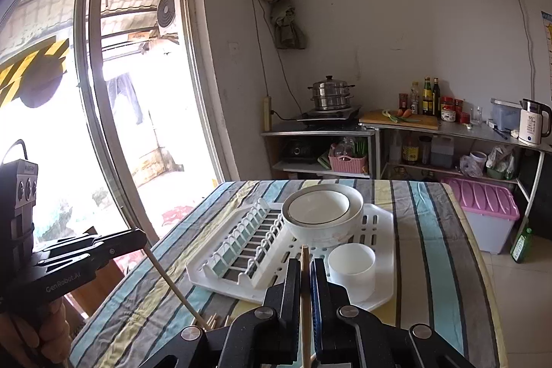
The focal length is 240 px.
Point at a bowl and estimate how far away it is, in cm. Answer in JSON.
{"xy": [333, 232], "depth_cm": 37.9}
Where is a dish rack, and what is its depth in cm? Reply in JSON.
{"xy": [244, 258], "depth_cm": 44.4}
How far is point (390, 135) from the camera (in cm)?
140.3
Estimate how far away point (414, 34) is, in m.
1.093
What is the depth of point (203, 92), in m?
1.124
